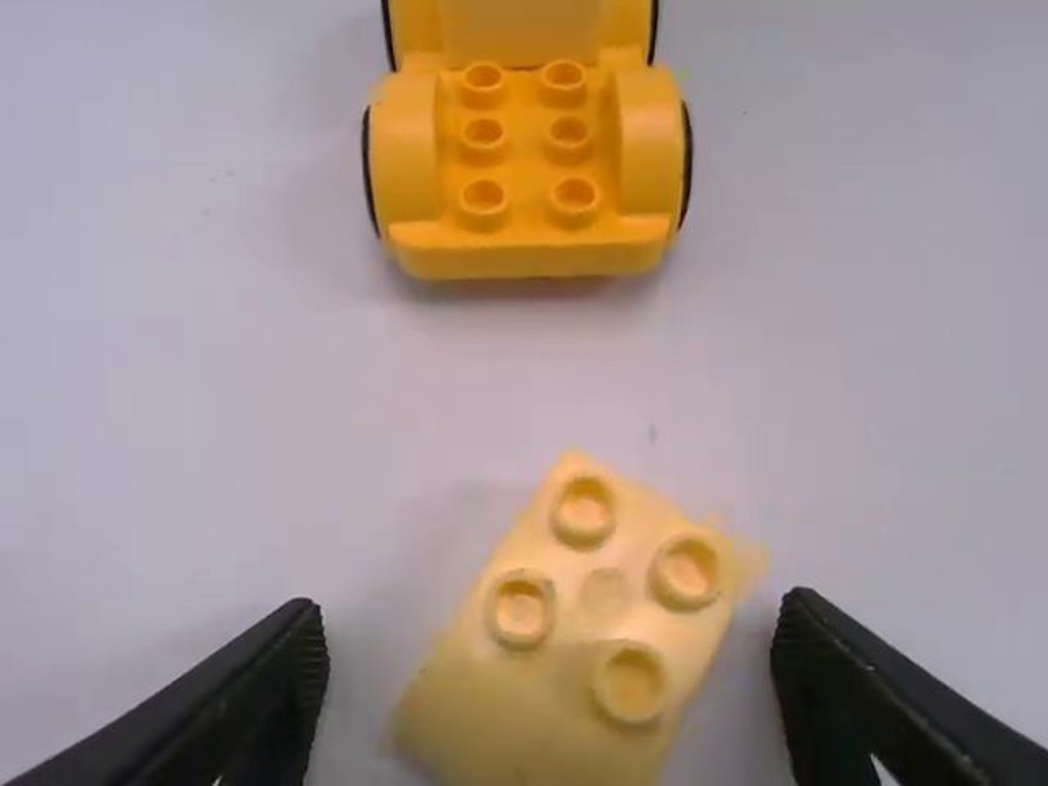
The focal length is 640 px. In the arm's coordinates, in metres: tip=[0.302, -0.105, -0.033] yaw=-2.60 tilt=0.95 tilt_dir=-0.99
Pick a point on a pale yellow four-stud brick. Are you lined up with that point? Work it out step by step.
Pale yellow four-stud brick: at (598, 598)
Spot straight below the gripper: (541, 631)
Offset right in the image ~ 0.009 m
Offset up in the image ~ 0.003 m
Image right, in the arm's axes = (cos(yaw), sin(yaw)) = (cos(-2.60), sin(-2.60)) = (-0.857, -0.516)
Image up, in the arm's axes = (-sin(yaw), cos(yaw)) = (0.516, -0.857)
Move = offset right * image right + offset up * image up = 0.009 * (-0.857, -0.516) + 0.003 * (0.516, -0.857) = (-0.006, -0.007) m
Target = tip + move = (0.302, -0.105) + (-0.006, -0.007) = (0.296, -0.112) m
Length of the move = sqrt((-0.006)**2 + (-0.007)**2) = 0.009 m
Lined up (within 0.02 m)? 0.009 < 0.02, so yes
